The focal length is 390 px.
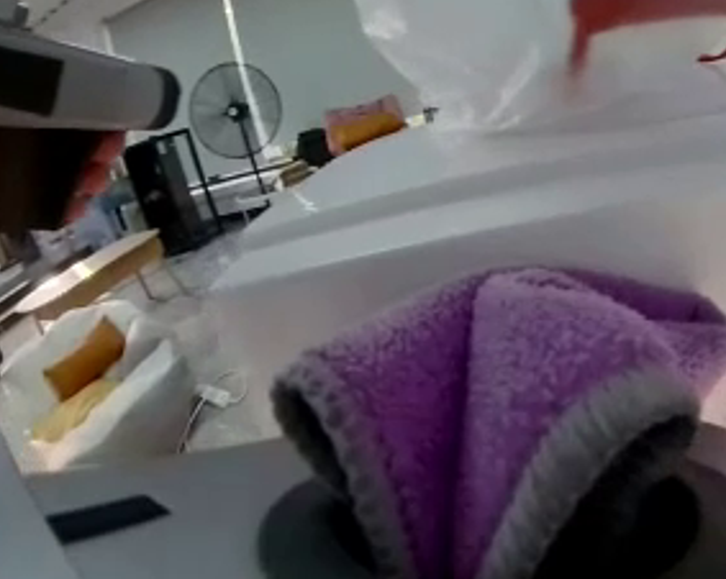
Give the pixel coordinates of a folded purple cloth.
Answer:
(498,385)

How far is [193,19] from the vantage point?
11.562 feet

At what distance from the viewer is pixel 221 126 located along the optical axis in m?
3.40

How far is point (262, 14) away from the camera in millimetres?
3295

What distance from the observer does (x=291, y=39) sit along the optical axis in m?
3.33

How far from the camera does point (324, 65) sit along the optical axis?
3359mm

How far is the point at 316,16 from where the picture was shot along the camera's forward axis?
3143 mm

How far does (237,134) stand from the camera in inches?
136.13

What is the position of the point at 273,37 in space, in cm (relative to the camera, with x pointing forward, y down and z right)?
(337.7, -226.9, -101.4)

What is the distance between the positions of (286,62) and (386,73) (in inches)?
39.40

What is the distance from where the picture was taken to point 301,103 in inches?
142.74

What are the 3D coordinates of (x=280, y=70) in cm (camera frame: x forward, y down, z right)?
(352.0, -199.7, -90.9)

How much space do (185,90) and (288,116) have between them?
1234mm
